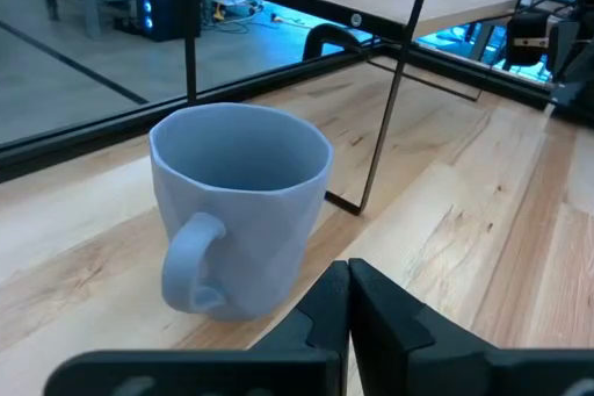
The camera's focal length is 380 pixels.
In the approach direction, what's the distance between the fingertips and the mug at [241, 158]? 124 mm.
Is the gripper lined up with the mug at [241, 158] to within 30 mm? No.
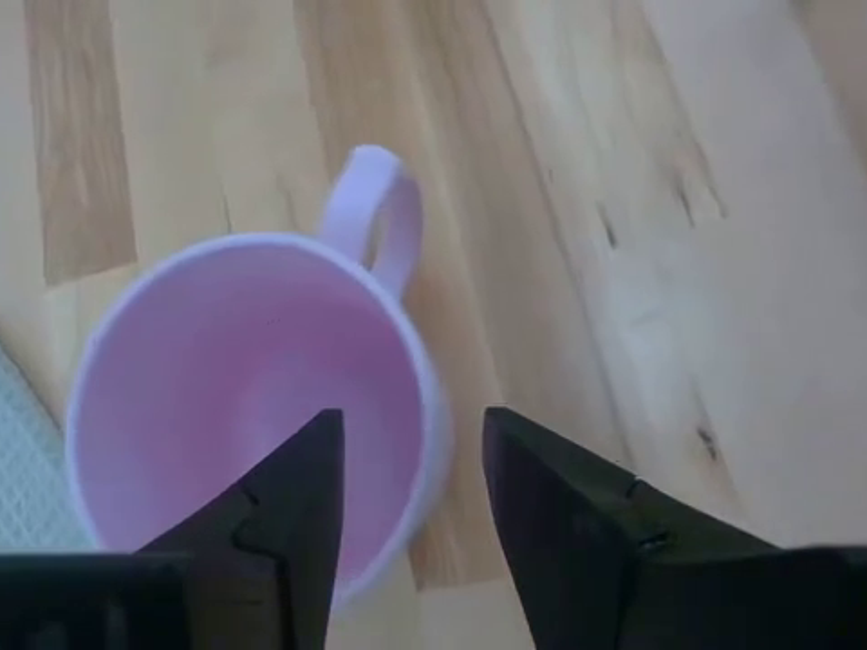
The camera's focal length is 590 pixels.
In the approach direction, what's the distance between the fingertips and the pink mug at [168, 417]? 48 mm.
